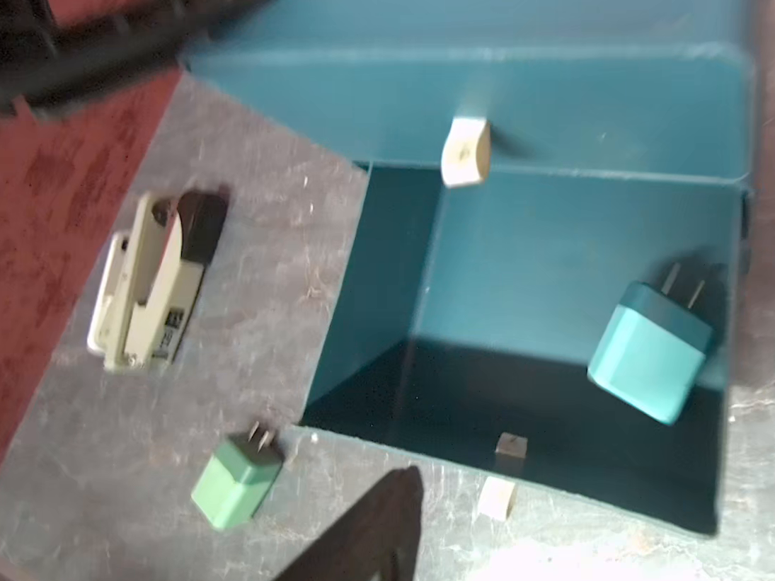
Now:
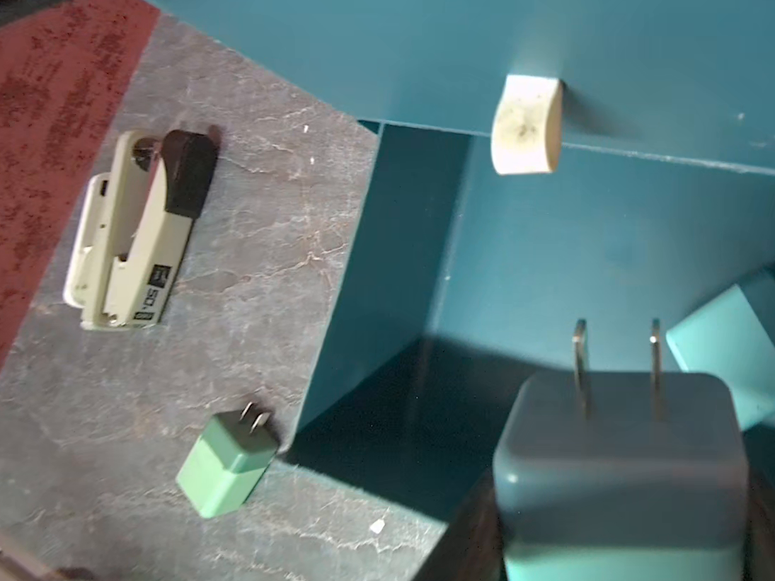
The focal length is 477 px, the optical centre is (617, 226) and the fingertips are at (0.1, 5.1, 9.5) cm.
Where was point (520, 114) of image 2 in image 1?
[460, 142]
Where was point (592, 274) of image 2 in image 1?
[544, 277]
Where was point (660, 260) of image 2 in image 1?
[597, 260]
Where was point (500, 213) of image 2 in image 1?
[469, 234]
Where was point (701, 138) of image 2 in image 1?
[589, 153]
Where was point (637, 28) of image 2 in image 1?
[523, 84]
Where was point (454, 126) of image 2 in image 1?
[423, 159]
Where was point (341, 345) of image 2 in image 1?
[339, 343]
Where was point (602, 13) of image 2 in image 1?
[499, 80]
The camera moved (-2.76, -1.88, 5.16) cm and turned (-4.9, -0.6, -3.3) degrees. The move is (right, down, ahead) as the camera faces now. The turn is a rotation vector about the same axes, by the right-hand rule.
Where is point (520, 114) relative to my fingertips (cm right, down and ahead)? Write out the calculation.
In image 1: (460, 142)
Lens distortion: small
Corrected for the turn = (460, 142) rotated by (4.9, 0.6, 3.3) degrees = (469, 91)
Shift in x = 469 − 520 = -51 px
Pixels from centre = 469 − 617 = -148 px
Depth = (focal length × move right − pixels from centre × move ahead) / shift = (477 × (-2.76) − (-148) × 5.16) / (-51) = (-1316.52 − (-763.68)) / (-51) = -552.84 / (-51) = 10.8 cm
Right of the camera ≈ -2.2 cm
Down from the camera ≈ -2.4 cm
From the fingertips = (right, down, depth) − fingertips = (-2.2, -2.4, 10.8) − (0.1, 5.1, 9.5) = (-2.3, -7.5, 1.3) cm
If I closed now, would that point be between the fingertips? no
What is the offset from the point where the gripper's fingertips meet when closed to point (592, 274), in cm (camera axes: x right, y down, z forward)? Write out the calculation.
In image 1: (544, 277)
Lens distortion: small
Corrected for the turn = (544, 277) rotated by (4.9, 0.6, 3.3) degrees = (548, 232)
Shift in x = 548 − 592 = -44 px
Pixels from centre = 548 − 617 = -69 px
Depth = (focal length × move right − pixels from centre × move ahead) / shift = (477 × (-2.76) − (-69) × 5.16) / (-44) = (-1316.52 − (-356.04)) / (-44) = -960.48 / (-44) = 21.8 cm
Right of the camera = (x − centre x) × depth / focal length = (592 − 617) × 21.8 / 477 = -1.1 cm
Down from the camera = (y − centre y) × depth / focal length = (274 − 226) × 21.8 / 477 = 2.2 cm
From the fingertips = (right, down, depth) − fingertips = (-1.1, 2.2, 21.8) − (0.1, 5.1, 9.5) = (-1.2, -2.9, 12.3) cm
If I closed now, would that point be between the fingertips? no
